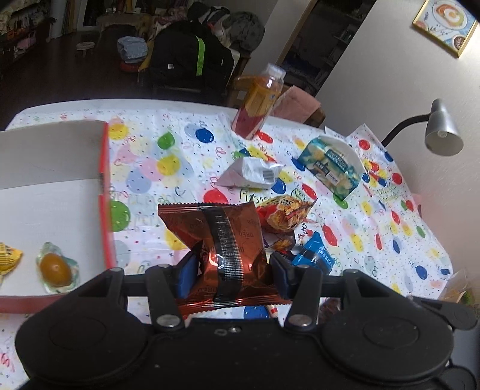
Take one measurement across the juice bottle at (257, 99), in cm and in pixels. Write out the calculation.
Actual size ≈ 6.2 cm
Edge pixels: (246, 94), (272, 108)
Apparent size = √((272 - 246)² + (108 - 94)²) = 30 px
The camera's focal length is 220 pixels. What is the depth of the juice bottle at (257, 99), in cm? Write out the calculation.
Distance from the camera = focal length · actual size / apparent size = 220 · 6.2 / 30 = 45.5 cm
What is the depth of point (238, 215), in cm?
14.0
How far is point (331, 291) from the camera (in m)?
0.089
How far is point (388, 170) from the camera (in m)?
0.670
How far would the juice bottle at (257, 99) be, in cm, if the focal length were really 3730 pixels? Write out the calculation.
Distance from the camera = focal length · actual size / apparent size = 3730 · 6.2 / 30 = 770.9 cm
